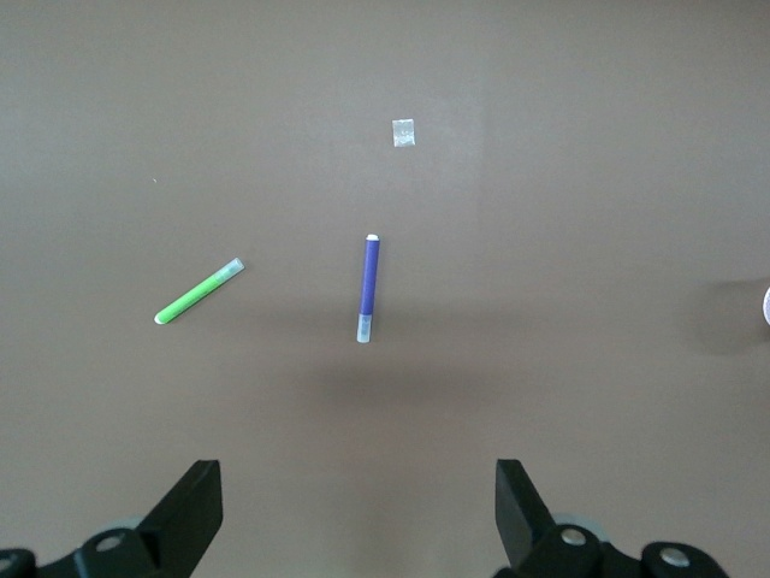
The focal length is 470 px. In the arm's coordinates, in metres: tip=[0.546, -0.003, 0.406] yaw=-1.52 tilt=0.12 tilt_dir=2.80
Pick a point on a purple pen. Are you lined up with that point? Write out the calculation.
Purple pen: at (373, 241)
Spot straight below the gripper: (396, 278)
Error right in the image ≈ -0.027 m
Error up in the image ≈ 0.044 m
Image right, in the arm's axes = (cos(yaw), sin(yaw)) = (cos(-1.52), sin(-1.52)) = (0.051, -0.999)
Image up, in the arm's axes = (-sin(yaw), cos(yaw)) = (0.999, 0.051)
Move = error right × image right + error up × image up = -0.027 × (0.051, -0.999) + 0.044 × (0.999, 0.051) = (0.043, 0.029) m
New position = tip + move = (0.546, -0.003) + (0.043, 0.029) = (0.589, 0.026) m
Distance to move = √(0.043² + 0.029²) = 0.052 m
Lined up (within 0.02 m)? 0.052 ≥ 0.02, so no
